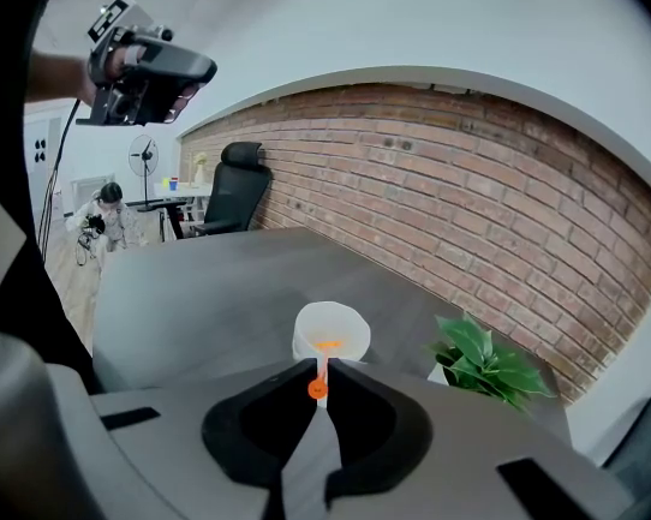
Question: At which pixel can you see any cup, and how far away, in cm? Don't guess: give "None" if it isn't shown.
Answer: column 332, row 329, 24.2 cm

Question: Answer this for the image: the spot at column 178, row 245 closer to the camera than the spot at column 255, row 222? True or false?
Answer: True.

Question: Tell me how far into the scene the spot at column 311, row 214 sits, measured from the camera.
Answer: 85.2 cm.

